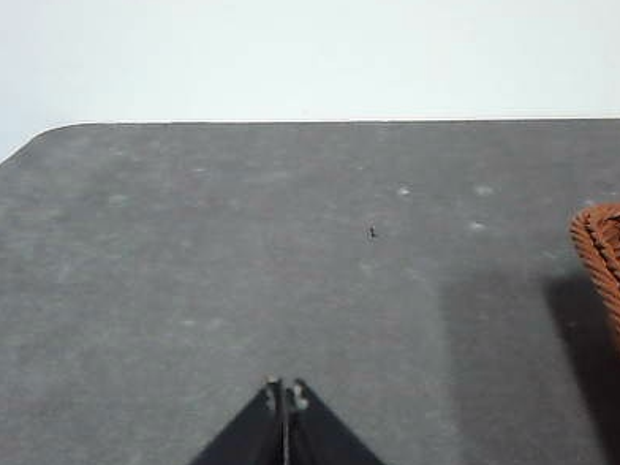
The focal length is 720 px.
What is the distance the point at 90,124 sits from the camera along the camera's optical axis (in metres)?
0.776

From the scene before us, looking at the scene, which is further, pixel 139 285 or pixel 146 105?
pixel 146 105

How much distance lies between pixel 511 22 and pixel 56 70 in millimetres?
464

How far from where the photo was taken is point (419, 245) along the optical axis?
1.652ft

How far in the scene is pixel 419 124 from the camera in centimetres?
75.6

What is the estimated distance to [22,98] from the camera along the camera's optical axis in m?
0.763

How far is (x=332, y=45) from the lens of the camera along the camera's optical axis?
73.3 centimetres

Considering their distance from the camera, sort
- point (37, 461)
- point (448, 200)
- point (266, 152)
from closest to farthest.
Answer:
point (37, 461) → point (448, 200) → point (266, 152)

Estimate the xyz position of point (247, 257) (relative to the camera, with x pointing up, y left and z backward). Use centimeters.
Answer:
(-1.7, 4.3, -48.9)

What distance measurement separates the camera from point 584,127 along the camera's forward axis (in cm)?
73.3

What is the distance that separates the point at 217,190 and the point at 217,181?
0.022m

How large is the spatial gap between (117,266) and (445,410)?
24.4 centimetres

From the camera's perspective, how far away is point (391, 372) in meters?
0.372

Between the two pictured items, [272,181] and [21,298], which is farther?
[272,181]

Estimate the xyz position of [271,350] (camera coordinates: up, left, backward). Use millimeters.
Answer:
(-65, 21, -390)

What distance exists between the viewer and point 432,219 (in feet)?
1.777

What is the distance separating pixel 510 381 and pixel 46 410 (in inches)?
9.06

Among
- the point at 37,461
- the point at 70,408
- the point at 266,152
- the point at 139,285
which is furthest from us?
the point at 266,152

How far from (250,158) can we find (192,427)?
376 mm

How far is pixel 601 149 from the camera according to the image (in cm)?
67.4

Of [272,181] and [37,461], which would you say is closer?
[37,461]

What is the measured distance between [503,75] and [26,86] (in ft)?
1.625

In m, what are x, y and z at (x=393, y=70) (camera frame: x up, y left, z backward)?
(0.165, -0.084, -0.742)
